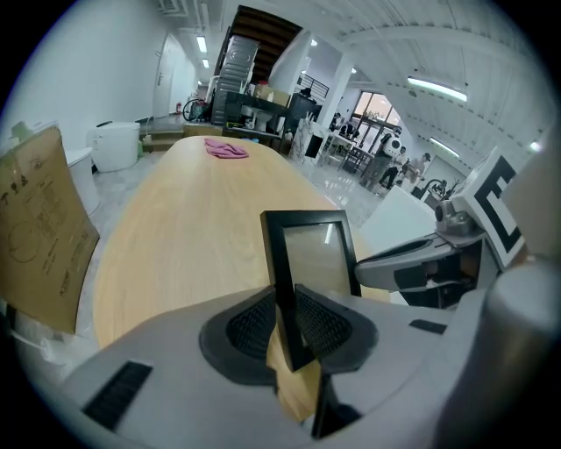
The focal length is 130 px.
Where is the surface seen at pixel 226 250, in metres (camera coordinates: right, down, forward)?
(-0.077, 0.039, 0.170)

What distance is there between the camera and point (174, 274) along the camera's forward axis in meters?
0.121

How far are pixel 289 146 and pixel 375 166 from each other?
265.3 centimetres

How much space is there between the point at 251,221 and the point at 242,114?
336.7 cm

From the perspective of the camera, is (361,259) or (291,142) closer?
(361,259)

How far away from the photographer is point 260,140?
2.243 meters

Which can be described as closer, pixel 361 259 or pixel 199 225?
pixel 199 225

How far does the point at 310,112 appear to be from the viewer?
2.103m

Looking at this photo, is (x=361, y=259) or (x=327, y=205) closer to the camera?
(x=361, y=259)

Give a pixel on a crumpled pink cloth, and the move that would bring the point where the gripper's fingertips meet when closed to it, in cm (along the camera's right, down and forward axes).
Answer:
[225, 148], offset (-22.2, -32.7, 32.5)

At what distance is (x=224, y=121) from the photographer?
5.133 feet

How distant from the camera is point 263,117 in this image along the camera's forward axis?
82.05 inches

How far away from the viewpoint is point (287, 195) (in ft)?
1.092

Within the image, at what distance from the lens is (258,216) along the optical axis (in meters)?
0.242

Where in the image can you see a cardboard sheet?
[39, 227]

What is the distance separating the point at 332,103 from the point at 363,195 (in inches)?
78.72

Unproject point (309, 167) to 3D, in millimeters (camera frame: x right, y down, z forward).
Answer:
(510, -1032, 2399)

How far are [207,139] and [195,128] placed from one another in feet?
6.456

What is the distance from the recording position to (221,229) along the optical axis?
0.633ft
